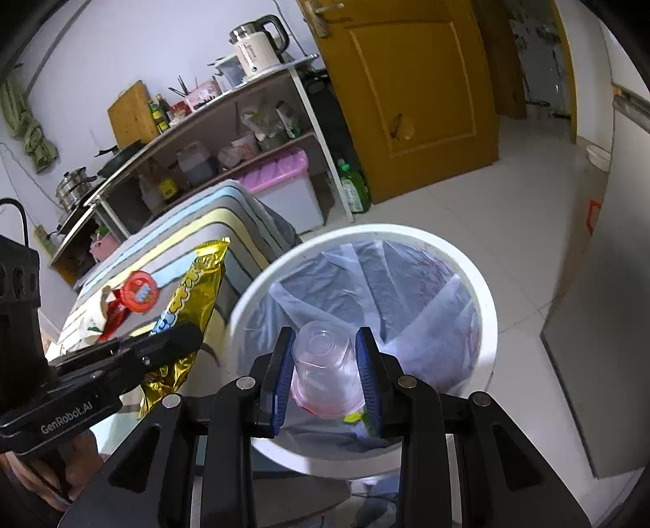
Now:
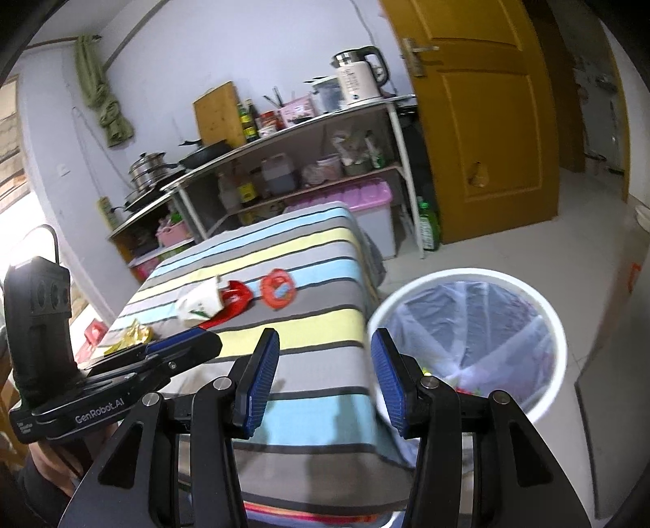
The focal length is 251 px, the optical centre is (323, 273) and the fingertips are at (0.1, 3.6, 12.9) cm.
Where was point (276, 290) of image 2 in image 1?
[137, 294]
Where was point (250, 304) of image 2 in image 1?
[128, 311]
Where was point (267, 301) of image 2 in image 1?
[132, 306]
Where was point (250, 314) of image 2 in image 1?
[128, 321]
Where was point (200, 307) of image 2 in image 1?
[93, 323]
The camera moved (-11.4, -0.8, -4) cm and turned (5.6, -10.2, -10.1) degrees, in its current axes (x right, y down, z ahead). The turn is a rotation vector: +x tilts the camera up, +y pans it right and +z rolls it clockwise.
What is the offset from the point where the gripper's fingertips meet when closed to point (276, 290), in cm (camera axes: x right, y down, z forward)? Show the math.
Same point in image 1: (137, 294)
Lens distortion: too large to triangulate
Estimated depth ≈ 30.1 cm
Right of the camera = (x - centre x) * depth / focal length = (276 - 323) * 30.1 / 251 = -5.6 cm
Down from the camera = (y - centre y) * depth / focal length = (290 - 273) * 30.1 / 251 = 2.0 cm
Offset = (right, down, depth) - fingertips = (-5.6, 2.0, 30.1) - (0.1, 3.6, 12.9) = (-5.7, -1.6, 17.2) cm
Between the fingers? no
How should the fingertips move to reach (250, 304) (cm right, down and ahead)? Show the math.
Same point in image 1: (128, 311)
Lens distortion: too large to triangulate
Estimated depth ≈ 33.6 cm
Right of the camera ≈ -10.0 cm
Down from the camera ≈ 4.3 cm
Offset = (right, down, depth) - fingertips = (-10.0, 4.3, 33.6) - (0.1, 3.6, 12.9) = (-10.1, 0.7, 20.7) cm
Between the fingers? no
